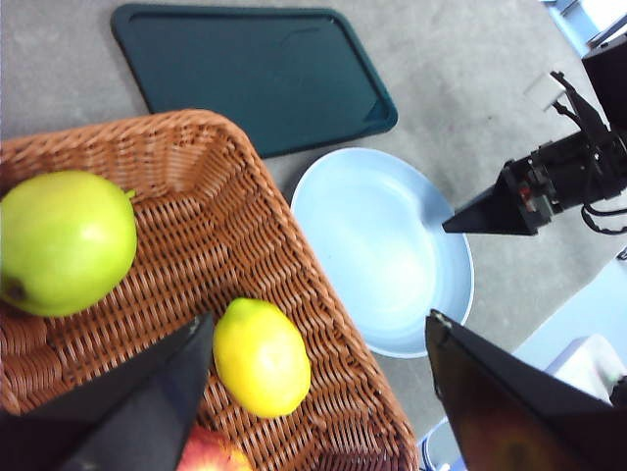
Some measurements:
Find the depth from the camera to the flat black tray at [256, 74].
~17.3 inches
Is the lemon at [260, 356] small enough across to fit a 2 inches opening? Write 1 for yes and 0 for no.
0
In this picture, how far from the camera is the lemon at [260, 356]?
~10.3 inches
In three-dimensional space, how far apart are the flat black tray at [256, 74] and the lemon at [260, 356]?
~11.5 inches
